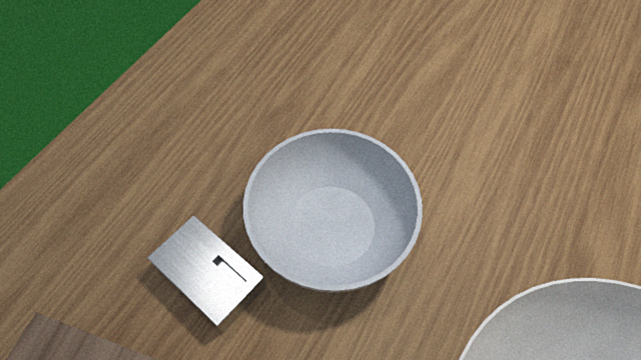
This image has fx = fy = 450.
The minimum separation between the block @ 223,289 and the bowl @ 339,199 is 0.9 centimeters.
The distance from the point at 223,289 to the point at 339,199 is 10.6 centimeters.
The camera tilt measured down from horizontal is 61 deg.
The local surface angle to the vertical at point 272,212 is 44 deg.
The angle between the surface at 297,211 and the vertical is 86 deg.
